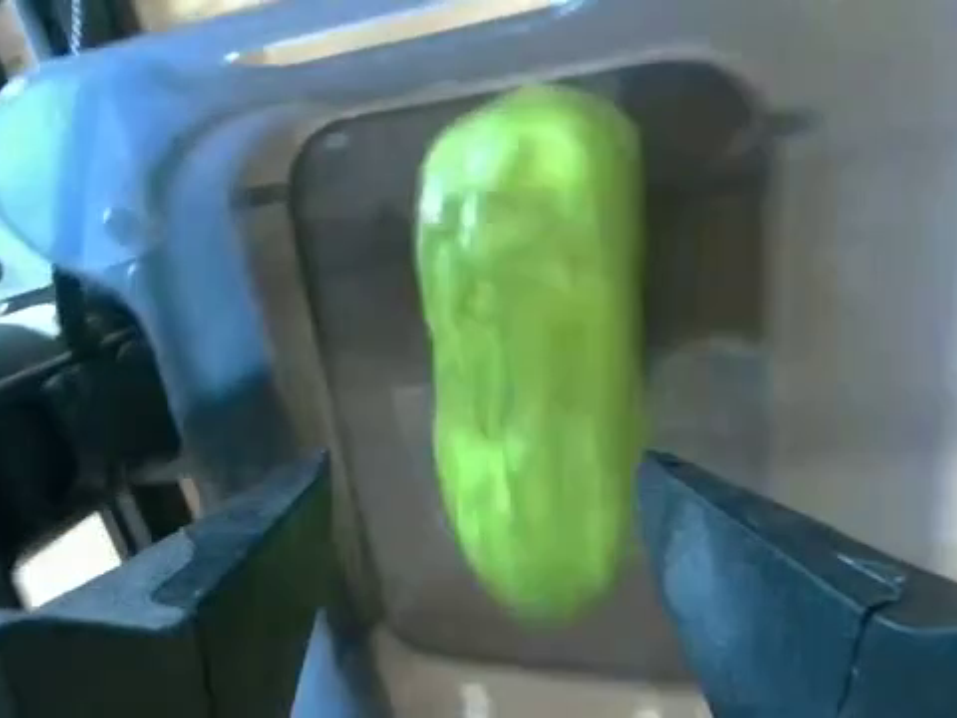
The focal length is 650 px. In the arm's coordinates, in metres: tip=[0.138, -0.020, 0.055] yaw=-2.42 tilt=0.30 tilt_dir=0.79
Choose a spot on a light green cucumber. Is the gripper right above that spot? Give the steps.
Light green cucumber: pixel (533, 340)
Where the gripper would land: (512, 421)
Offset right in the picture ≈ 0.003 m
Offset up in the picture ≈ 0.017 m
Picture right, in the arm's axes = (cos(yaw), sin(yaw)) = (cos(-2.42), sin(-2.42)) = (-0.751, -0.661)
Picture up, in the arm's axes = (-sin(yaw), cos(yaw)) = (0.661, -0.751)
Move = offset right × picture right + offset up × picture up = 0.003 × (-0.751, -0.661) + 0.017 × (0.661, -0.751) = (0.009, -0.015) m
Goal = tip + move = (0.138, -0.020) + (0.009, -0.015) = (0.147, -0.035) m
Length of the move = √(0.009² + (-0.015)²) = 0.017 m
Lined up (within 0.02 m)? 0.017 < 0.02, so yes
